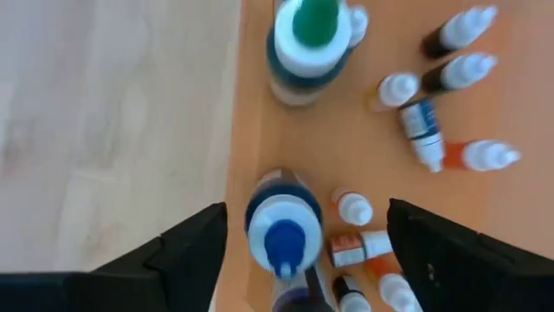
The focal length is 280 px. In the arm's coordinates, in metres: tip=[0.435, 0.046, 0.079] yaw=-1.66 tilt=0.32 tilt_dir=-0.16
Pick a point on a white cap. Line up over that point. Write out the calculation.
White cap: pixel (399, 87)
Going straight down, the gripper lands at: (305, 207)
Error right in the picture ~ 0.058 m
Error up in the picture ~ 0.057 m
Picture right, in the arm's axes = (cos(yaw), sin(yaw)) = (cos(-1.66), sin(-1.66)) = (-0.089, -0.996)
Picture up, in the arm's axes = (-sin(yaw), cos(yaw)) = (0.996, -0.089)
Move = error right * picture right + error up * picture up = 0.058 * (-0.089, -0.996) + 0.057 * (0.996, -0.089) = (0.052, -0.063) m
Goal = tip + move = (0.435, 0.046) + (0.052, -0.063) = (0.487, -0.017) m
Length of the move = sqrt(0.052**2 + (-0.063)**2) = 0.082 m
Lined up already (within 0.02 m)? 0.082 >= 0.02, so no
